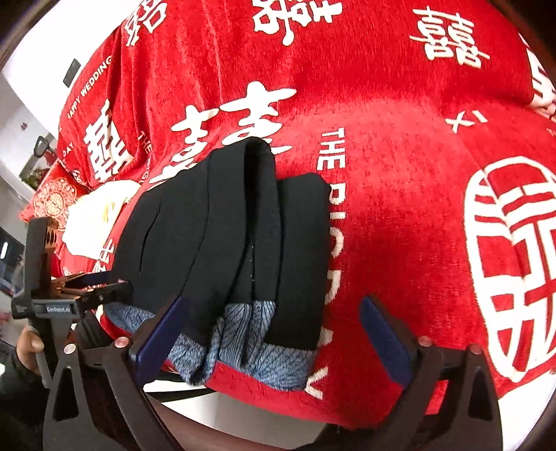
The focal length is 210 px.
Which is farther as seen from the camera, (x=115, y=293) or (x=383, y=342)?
(x=115, y=293)

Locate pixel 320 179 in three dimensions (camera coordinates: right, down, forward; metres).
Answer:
(0.039, -0.048, 0.174)

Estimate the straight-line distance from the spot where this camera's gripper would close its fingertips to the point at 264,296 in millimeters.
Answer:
13

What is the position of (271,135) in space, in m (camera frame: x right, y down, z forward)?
(-0.003, -0.174, 0.342)

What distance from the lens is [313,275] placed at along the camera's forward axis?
14.9cm

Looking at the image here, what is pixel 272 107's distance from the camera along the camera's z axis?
386 mm

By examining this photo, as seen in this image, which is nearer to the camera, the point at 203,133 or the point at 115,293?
the point at 115,293

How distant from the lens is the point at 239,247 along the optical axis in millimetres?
148

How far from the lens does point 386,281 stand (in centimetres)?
15.3

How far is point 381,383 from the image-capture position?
0.122 m

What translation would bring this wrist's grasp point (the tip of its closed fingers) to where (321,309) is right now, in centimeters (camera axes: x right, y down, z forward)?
(3.4, 1.8, 1.9)

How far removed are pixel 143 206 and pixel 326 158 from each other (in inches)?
9.28

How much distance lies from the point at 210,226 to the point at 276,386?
12.9 centimetres

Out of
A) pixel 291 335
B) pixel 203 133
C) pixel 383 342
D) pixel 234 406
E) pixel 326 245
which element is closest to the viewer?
pixel 383 342

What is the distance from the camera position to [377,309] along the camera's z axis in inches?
3.47

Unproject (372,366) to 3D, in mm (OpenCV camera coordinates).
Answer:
(77, 102, 130)

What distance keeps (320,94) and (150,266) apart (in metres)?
0.409

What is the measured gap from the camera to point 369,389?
12.4 centimetres

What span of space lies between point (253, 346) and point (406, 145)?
0.280 m

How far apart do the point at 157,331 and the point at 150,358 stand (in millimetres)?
13

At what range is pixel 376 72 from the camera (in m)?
0.287

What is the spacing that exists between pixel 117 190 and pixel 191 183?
0.609 meters

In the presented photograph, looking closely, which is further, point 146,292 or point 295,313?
point 146,292

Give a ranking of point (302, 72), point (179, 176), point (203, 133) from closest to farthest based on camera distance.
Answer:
point (179, 176)
point (302, 72)
point (203, 133)

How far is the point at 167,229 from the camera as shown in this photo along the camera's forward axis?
18.4cm

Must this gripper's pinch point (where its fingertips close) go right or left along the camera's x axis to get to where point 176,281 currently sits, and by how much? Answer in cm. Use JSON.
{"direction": "left", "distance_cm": 8.1}

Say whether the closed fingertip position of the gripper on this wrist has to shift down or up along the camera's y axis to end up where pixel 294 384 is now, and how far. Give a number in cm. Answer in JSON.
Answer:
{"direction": "down", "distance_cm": 6.7}
